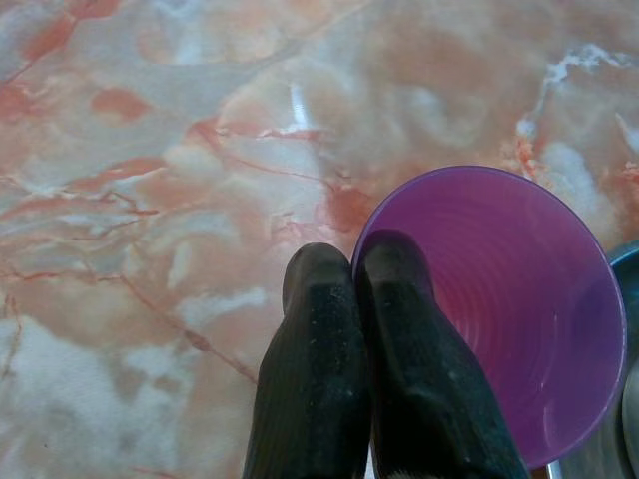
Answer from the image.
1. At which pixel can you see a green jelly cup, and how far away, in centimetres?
not in frame
2. How far is the surface at (279, 169) away from the surface at (179, 337)?
9.4 centimeters
3. Which is closer: the surface at (23, 303), the cup seen at (509, 309)?
the cup seen at (509, 309)
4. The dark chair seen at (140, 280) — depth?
no dark chair in view
5. Is the surface at (99, 320) less than 7 centimeters away from where the picture was taken? Answer yes or no.
no
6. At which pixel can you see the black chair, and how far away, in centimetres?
black chair not found
